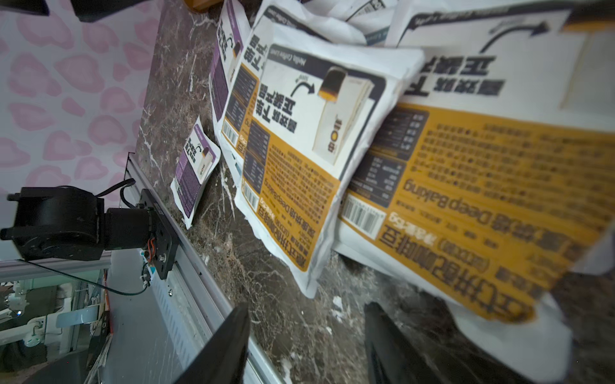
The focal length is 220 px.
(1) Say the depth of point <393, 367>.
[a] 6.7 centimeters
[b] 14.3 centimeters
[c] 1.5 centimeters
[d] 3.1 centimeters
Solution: [a]
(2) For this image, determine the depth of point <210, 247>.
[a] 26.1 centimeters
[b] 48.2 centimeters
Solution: [a]
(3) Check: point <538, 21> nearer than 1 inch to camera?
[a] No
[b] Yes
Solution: [a]
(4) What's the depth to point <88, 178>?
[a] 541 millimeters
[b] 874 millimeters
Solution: [a]
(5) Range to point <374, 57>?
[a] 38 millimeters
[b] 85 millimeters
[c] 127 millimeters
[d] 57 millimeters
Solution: [b]
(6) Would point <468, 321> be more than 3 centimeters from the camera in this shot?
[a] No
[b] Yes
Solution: [b]
